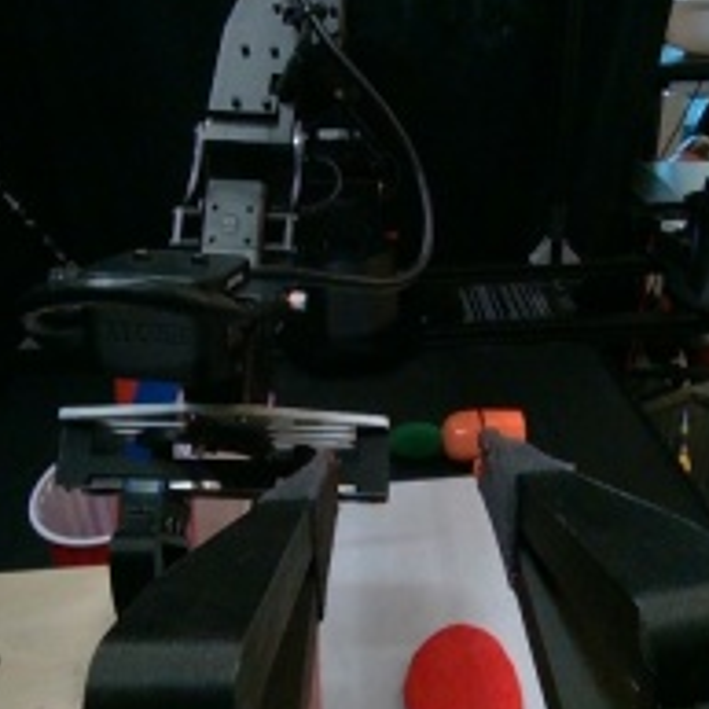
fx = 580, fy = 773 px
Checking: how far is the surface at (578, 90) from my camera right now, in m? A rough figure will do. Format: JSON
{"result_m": 0.76}
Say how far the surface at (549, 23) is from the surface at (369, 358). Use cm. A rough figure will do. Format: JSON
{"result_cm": 41}
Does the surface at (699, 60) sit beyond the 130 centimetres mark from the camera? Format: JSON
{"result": false}
